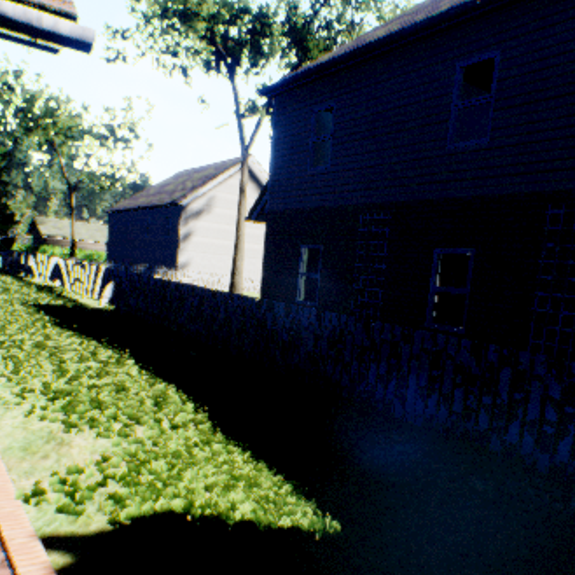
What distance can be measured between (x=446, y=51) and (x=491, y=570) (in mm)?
10400

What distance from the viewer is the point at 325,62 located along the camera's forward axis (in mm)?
14157

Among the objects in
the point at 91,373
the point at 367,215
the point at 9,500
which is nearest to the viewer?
the point at 9,500

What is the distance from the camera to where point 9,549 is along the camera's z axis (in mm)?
3468

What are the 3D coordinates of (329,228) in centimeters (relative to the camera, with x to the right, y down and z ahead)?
(113, -142, 1435)

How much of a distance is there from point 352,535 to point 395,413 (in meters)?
3.76

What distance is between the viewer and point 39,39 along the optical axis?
4303 millimetres

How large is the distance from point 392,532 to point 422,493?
0.76 metres

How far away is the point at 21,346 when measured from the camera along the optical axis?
404 inches

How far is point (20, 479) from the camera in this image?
4614 mm

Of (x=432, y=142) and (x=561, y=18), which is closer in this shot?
(x=561, y=18)

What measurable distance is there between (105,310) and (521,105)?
14404mm

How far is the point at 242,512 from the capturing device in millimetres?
4022

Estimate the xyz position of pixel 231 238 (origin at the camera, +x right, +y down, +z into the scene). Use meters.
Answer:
(-4.09, -3.54, 45.03)

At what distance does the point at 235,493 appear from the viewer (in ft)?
14.2

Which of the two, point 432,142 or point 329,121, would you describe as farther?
point 329,121

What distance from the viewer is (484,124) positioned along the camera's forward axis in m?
14.3

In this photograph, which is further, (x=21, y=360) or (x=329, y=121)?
(x=329, y=121)

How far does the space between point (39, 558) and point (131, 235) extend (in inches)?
2030

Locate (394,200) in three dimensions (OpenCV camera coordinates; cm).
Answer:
(238, -184, 1232)

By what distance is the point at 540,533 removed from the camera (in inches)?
149

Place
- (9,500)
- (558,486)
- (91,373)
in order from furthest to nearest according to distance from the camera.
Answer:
(91,373)
(558,486)
(9,500)

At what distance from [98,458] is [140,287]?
40.4 feet
